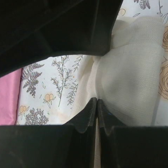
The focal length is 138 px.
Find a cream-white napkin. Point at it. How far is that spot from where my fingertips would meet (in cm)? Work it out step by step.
Where the fingertips would meet: at (97, 101), depth ~ 14.9 cm
Cream-white napkin: at (129, 77), depth ~ 13.2 cm
Forward = object depth - fingertip depth = 13.2 - 14.9 = -1.7 cm
Right of the fingertips ~ 3.1 cm
Down from the fingertips ~ -2.6 cm
Total distance = sqrt(forward**2 + right**2 + down**2) = sqrt((-1.7)**2 + 3.1**2 + (-2.6)**2) = 4.4 cm
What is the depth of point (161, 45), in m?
0.125
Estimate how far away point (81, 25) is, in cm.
8.6
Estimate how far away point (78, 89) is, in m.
0.162
